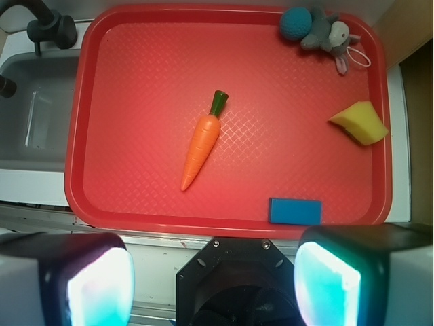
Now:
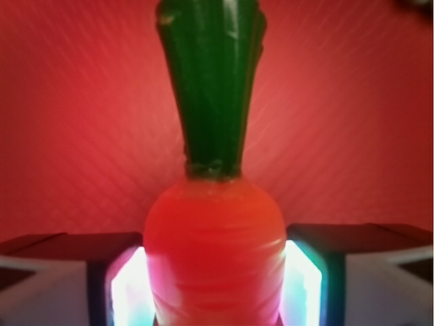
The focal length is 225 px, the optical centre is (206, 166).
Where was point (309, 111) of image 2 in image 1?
[250, 96]
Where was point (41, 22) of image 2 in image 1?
[139, 47]
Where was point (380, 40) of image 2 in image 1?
[292, 67]
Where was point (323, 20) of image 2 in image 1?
[262, 57]
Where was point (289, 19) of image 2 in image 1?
[245, 56]
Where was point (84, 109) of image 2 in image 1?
[152, 85]
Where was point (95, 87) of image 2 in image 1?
[158, 77]
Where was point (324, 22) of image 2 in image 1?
[262, 58]
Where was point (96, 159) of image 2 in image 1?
[153, 106]
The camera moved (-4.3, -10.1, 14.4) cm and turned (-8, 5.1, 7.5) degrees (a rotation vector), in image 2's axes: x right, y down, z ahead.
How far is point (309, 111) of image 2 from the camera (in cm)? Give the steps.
In image 1: (250, 96)
Lens distortion: small
Corrected for the turn = (250, 96) rotated by (8, -5.1, -7.5) degrees = (219, 57)
Disparity in x = 219 - 309 = -90 px
Pixels from centre = 219 - 206 = 13 px
Depth = (focal length * move right - pixels from centre * move ahead) / disparity = (225 * (-4.3) - 13 * 14.4) / (-90) = (-967.5 - 187.2) / (-90) = -1154.7 / (-90) = 12.8 cm
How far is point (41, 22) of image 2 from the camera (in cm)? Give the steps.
In image 1: (139, 47)
Lens distortion: too large to triangulate
Depth ~ 11.3 cm
